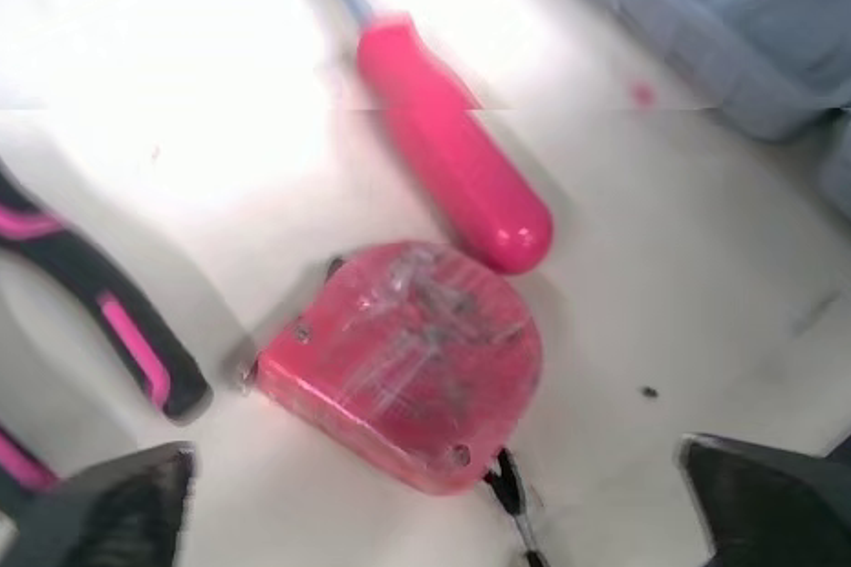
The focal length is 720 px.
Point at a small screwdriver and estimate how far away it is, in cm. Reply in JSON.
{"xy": [491, 205], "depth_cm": 18.4}
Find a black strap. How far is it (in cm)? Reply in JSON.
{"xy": [504, 480], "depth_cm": 16.6}
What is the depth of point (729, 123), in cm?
22.9
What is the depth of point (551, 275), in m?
0.195
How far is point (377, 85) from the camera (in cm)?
20.2
